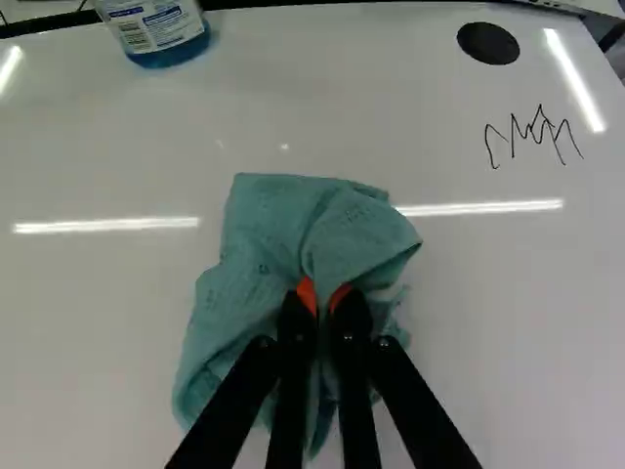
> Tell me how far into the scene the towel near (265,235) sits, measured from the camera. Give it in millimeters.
189 mm.
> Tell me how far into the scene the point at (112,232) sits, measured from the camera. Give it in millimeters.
235 mm.
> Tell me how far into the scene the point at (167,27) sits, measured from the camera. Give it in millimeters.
265 mm.
